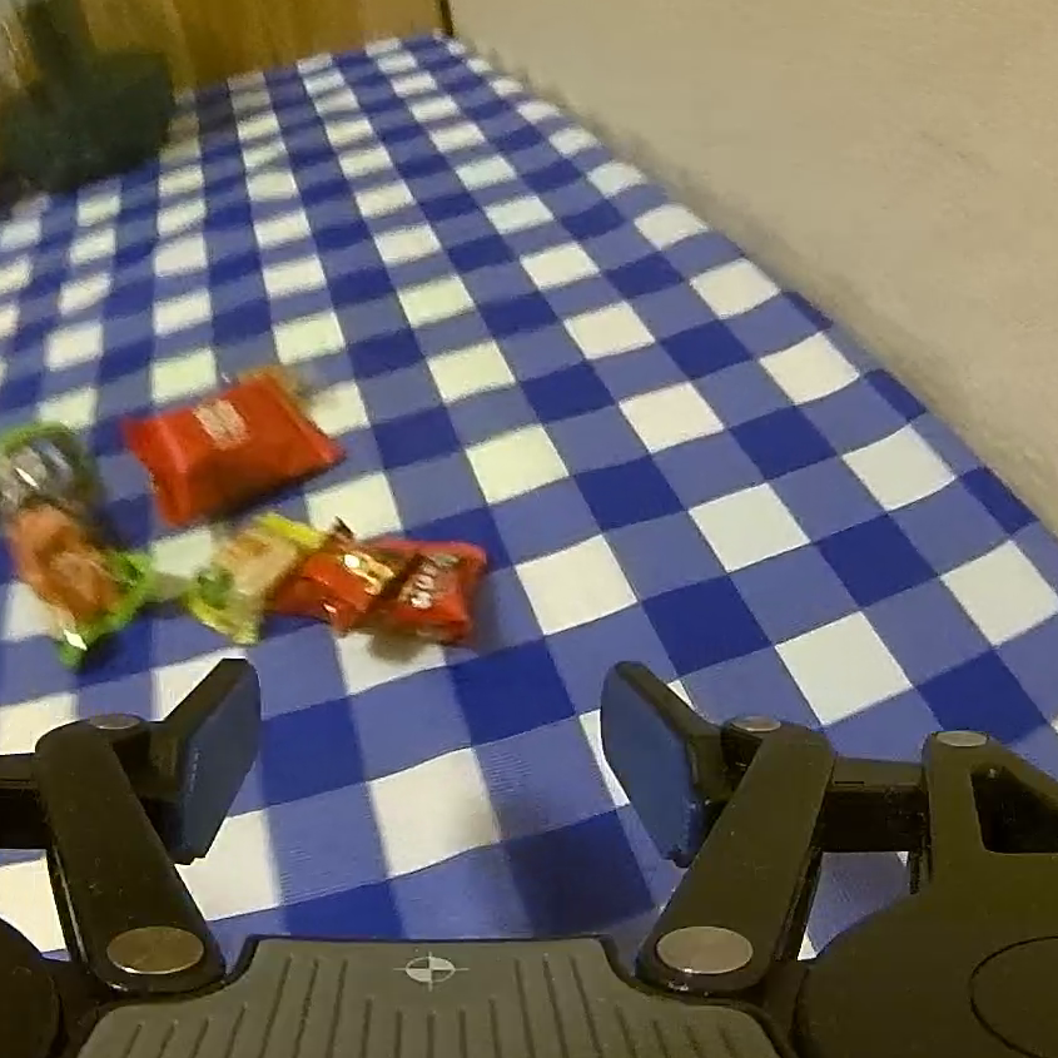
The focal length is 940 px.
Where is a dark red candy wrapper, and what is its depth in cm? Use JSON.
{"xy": [212, 456], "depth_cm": 30.2}
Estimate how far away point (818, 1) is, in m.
0.275
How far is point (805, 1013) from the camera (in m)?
0.049
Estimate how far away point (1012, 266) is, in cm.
23.1
